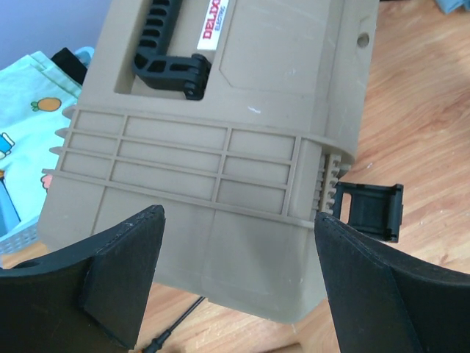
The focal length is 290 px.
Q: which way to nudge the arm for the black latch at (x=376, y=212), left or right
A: To center on the black latch at (x=376, y=212), the arm must translate right.
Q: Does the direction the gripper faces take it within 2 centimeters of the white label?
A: no
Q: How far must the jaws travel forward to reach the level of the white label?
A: The approach-axis offset between the TCP and the white label is 19.3 centimeters.
